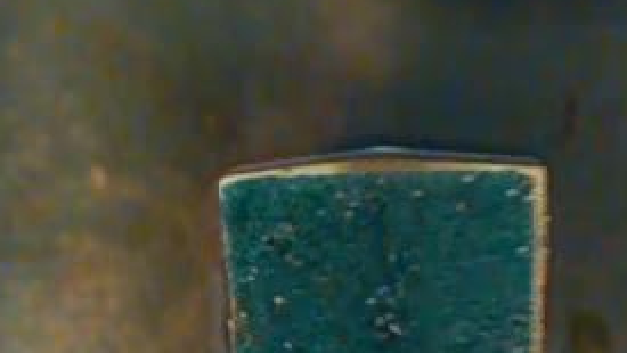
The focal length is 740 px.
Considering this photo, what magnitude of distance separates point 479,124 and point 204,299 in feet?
0.208

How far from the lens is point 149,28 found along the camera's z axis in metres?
0.151

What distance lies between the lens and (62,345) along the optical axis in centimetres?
15.0

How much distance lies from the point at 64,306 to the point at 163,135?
39 millimetres

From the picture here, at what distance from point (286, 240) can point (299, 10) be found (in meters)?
0.052

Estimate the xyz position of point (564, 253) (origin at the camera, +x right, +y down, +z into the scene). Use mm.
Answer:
(48, 15, 137)

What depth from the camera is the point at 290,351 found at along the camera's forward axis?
0.117m

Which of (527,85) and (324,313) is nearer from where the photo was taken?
(324,313)

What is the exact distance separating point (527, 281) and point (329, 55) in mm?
60

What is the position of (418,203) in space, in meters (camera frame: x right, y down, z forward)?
(0.017, 0.004, 0.115)

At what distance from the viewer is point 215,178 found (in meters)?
0.148

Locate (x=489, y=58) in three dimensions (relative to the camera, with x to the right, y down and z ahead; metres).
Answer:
(0.034, -0.023, 0.141)

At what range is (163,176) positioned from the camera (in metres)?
0.149

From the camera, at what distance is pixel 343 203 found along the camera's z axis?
0.382 ft

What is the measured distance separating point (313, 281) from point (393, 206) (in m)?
0.017

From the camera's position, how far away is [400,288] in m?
0.115

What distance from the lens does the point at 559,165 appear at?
0.138m

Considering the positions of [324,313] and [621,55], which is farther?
[621,55]

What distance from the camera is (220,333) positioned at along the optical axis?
0.146 metres
